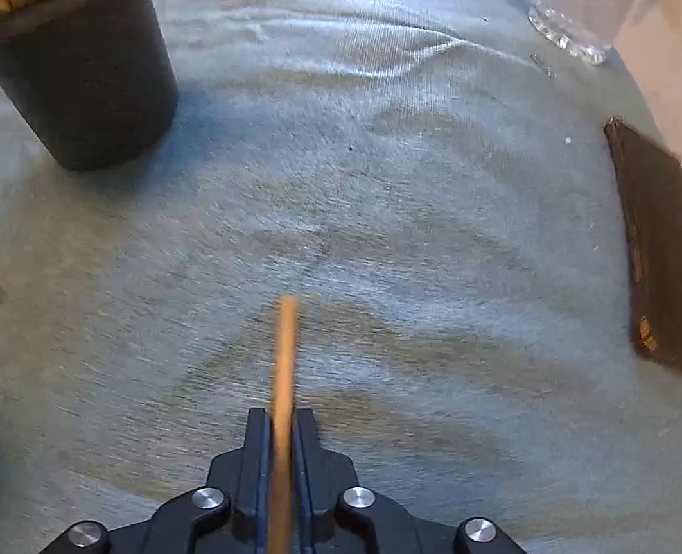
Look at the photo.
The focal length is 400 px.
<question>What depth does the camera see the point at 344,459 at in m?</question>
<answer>That's 0.093 m.</answer>
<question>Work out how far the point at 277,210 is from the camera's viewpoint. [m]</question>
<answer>Approximately 0.156 m.</answer>
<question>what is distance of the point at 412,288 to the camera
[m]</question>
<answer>0.148 m from the camera.</answer>
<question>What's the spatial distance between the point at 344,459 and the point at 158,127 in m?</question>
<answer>My estimate is 0.162 m.</answer>
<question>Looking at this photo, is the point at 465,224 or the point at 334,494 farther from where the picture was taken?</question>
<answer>It's the point at 465,224.</answer>
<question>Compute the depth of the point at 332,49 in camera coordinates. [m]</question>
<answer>The depth is 0.205 m.</answer>
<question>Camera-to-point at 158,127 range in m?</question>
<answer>It's 0.163 m away.</answer>
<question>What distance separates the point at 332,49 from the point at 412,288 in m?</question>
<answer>About 0.152 m.</answer>
